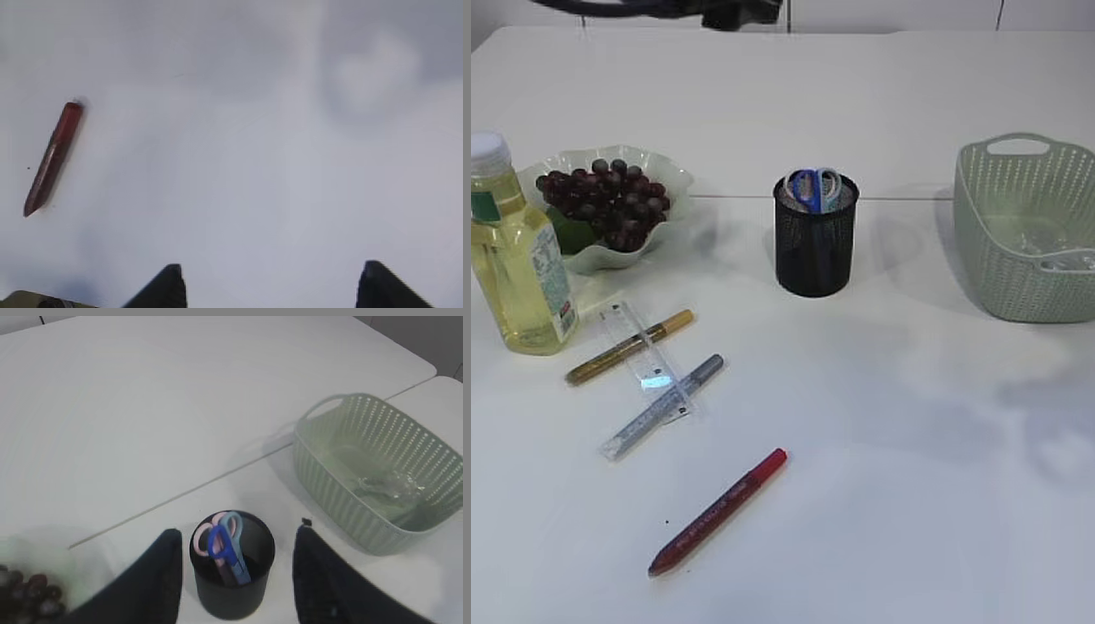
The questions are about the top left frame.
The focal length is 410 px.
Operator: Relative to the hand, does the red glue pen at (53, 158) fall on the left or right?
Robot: left
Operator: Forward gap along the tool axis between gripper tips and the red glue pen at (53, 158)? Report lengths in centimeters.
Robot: 23.1 centimeters
